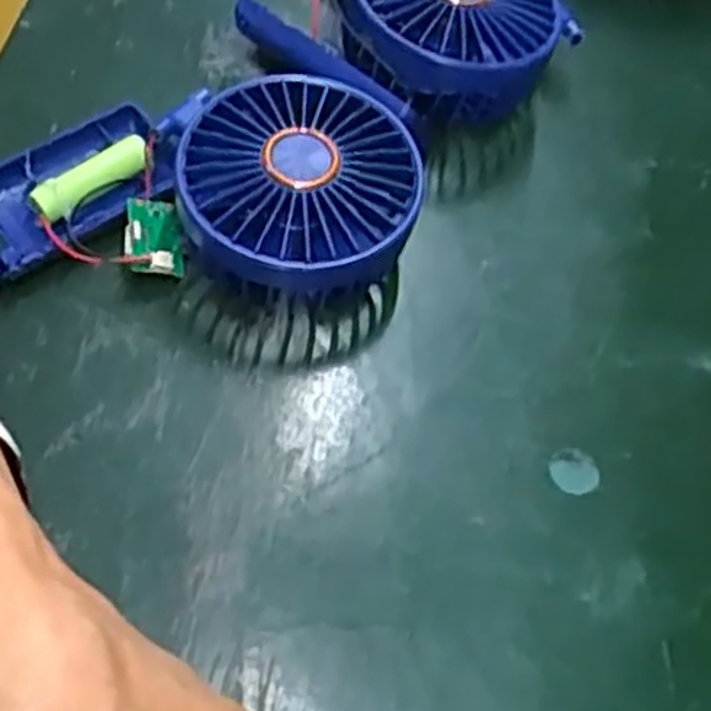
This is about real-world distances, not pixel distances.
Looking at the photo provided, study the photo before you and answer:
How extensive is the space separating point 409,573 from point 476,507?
0.109 feet

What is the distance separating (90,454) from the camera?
1.040ft

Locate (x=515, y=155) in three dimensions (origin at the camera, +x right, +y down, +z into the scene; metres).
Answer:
(0.068, -0.086, 0.409)

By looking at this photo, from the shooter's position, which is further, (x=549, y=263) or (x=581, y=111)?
(x=581, y=111)

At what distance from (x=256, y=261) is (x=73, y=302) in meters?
0.076

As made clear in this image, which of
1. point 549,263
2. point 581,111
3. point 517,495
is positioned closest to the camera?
point 517,495

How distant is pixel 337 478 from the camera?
325 millimetres

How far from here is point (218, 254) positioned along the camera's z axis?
12.78 inches

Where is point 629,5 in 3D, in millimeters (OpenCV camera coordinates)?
(136, -175, 474)

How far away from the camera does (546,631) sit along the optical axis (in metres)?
0.308

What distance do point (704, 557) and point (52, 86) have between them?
0.306 metres

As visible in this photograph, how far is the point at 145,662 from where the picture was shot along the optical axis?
215mm

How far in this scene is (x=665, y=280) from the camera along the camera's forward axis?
15.02 inches

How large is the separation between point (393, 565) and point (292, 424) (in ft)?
0.190

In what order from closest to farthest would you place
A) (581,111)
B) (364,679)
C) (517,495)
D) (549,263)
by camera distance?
(364,679) → (517,495) → (549,263) → (581,111)

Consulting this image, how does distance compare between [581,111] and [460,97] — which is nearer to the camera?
[460,97]

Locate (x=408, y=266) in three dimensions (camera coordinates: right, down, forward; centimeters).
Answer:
(2.0, -3.5, 37.2)

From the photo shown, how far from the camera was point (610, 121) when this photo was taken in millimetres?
426

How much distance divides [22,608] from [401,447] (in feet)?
0.527

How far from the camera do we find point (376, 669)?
0.969ft

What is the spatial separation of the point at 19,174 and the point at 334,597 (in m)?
0.194

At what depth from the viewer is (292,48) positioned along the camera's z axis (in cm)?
37.5

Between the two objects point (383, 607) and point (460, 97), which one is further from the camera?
point (460, 97)
